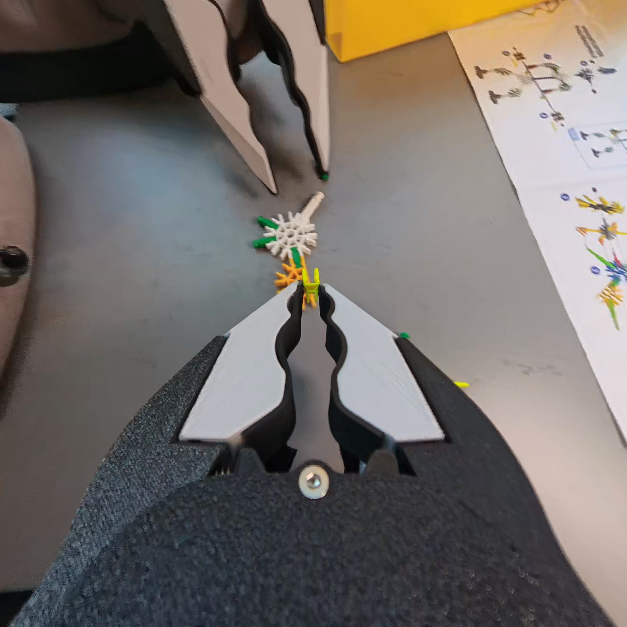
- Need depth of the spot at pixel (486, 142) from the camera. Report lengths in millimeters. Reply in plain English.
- The camera is separated from the spot at pixel (486, 142) by 221 millimeters.
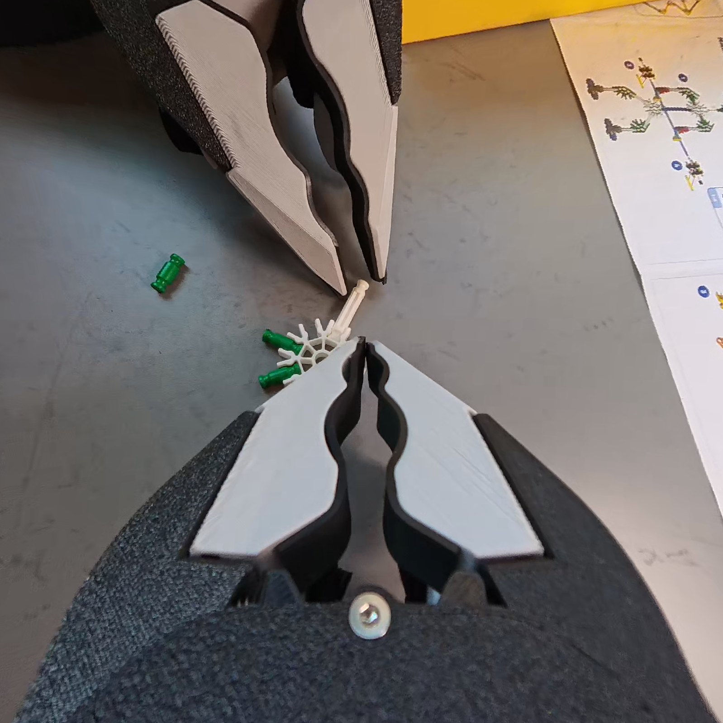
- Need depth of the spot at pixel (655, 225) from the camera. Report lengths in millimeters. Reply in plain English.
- The camera is separated from the spot at pixel (655, 225) by 207 millimeters.
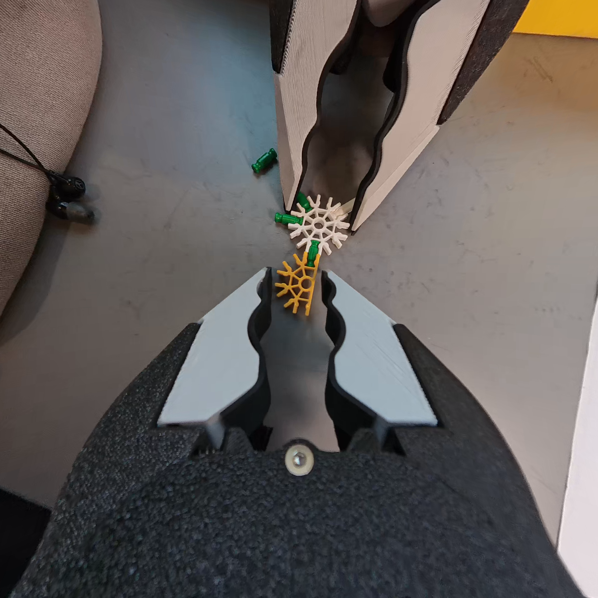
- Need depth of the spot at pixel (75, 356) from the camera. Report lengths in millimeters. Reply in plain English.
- The camera is separated from the spot at pixel (75, 356) by 147 millimeters.
